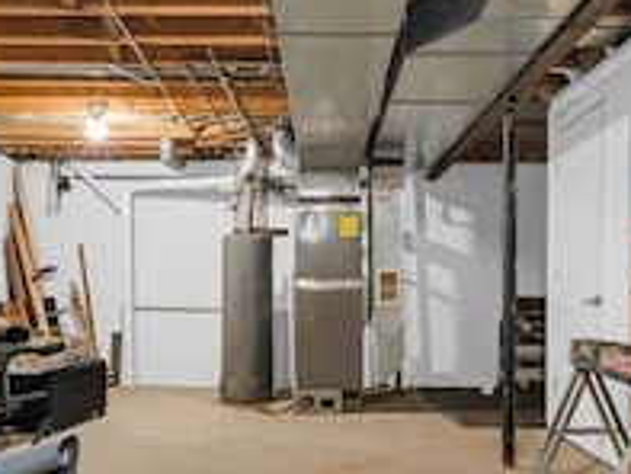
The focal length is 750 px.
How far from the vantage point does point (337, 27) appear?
2.91 m

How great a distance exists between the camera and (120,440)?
15.3ft

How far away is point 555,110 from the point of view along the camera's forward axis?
16.3 feet

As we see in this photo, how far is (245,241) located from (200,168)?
1.41 m

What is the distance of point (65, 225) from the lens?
731cm

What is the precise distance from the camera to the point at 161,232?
7.25m

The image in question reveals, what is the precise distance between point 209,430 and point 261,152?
2228 millimetres

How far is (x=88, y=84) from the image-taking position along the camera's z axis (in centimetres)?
502

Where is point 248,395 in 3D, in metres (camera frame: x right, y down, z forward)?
(-0.56, 1.33, 6.09)

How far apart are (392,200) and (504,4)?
405 centimetres

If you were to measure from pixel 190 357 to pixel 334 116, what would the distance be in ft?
11.7

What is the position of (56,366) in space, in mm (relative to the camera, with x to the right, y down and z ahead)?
(-1756, 891, 4991)

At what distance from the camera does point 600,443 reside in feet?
14.0

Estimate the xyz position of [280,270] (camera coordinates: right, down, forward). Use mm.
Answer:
(-335, 338, 6972)

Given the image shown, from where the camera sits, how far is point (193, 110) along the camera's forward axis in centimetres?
563

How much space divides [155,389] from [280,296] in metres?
1.46

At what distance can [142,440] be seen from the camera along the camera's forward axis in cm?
467

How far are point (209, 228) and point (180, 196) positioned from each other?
42 cm
